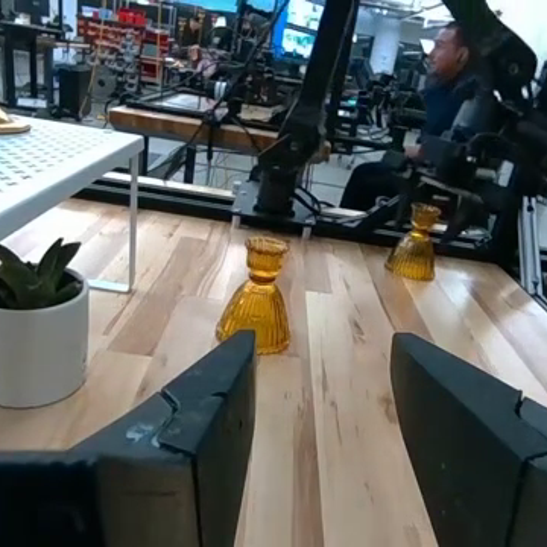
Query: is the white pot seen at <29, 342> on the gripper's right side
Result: Nope.
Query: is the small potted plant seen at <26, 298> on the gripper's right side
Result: Nope.
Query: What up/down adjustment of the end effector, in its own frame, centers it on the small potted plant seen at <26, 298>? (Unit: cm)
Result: It's 6.7cm down in the gripper's frame.
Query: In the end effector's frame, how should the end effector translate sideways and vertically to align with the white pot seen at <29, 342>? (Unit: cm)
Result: It's 17.6cm left and 9.1cm down.
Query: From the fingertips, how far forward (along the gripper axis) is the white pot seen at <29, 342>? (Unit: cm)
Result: I'd say 18.5cm.
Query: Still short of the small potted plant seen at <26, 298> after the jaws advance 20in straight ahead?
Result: Nope.
